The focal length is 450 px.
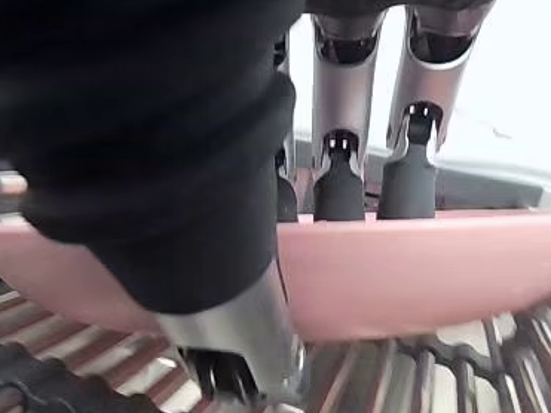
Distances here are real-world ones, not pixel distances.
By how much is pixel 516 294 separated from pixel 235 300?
5.8cm

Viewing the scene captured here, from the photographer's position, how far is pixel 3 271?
0.104m

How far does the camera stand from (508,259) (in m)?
0.087

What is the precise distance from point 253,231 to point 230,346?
0.077ft

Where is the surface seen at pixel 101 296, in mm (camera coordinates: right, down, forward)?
(-40, 20, 99)

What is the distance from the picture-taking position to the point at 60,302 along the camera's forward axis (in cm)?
10.3

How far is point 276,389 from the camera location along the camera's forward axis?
84mm

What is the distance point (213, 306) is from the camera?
0.066 meters

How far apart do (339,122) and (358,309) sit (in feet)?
0.266

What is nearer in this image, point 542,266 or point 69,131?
point 69,131

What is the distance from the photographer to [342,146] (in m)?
0.160

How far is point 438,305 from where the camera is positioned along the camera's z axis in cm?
9.1

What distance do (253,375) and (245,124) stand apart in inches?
1.89

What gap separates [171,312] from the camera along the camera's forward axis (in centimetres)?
6.5

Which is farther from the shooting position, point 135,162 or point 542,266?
point 542,266

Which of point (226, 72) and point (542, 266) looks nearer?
point (226, 72)

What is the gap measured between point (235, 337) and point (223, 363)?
0.013 metres

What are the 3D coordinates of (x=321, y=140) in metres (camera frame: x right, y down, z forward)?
(0.016, -0.022, 0.161)

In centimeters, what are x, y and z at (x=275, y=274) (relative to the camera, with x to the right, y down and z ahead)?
(0.0, 1.1, 7.4)

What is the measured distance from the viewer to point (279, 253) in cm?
8.3
